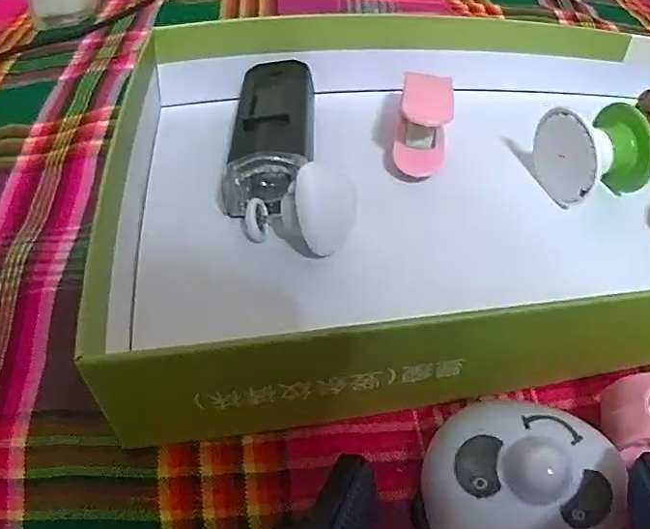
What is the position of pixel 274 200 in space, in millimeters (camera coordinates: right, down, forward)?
(-16, -19, 181)

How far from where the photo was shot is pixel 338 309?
16.2 cm

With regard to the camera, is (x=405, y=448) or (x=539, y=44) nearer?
(x=405, y=448)

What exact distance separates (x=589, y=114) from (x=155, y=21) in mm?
225

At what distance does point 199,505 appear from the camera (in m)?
0.124

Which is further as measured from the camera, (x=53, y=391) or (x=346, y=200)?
(x=346, y=200)

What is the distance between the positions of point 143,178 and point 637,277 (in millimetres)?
166

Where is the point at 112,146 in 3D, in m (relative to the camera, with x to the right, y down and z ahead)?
(-0.060, -0.032, 0.155)

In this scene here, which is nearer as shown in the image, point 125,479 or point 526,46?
point 125,479

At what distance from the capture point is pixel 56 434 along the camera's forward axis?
0.444 ft

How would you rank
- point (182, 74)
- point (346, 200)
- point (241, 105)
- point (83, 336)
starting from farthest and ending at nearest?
1. point (182, 74)
2. point (241, 105)
3. point (346, 200)
4. point (83, 336)

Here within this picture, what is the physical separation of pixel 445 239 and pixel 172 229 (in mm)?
85

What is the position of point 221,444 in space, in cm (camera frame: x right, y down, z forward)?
(-2.6, 4.1, 13.4)

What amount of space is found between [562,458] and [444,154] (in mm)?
130

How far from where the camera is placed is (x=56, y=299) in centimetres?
16.4

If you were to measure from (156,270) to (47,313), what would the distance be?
0.036 m

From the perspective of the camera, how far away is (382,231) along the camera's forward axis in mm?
182

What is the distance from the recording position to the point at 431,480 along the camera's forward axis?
11.7 cm

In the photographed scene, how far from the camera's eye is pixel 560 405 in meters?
0.140

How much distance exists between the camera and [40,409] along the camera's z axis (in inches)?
5.52

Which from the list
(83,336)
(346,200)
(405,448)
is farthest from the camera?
(346,200)

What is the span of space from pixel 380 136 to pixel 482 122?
43 mm

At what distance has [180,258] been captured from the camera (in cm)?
17.3
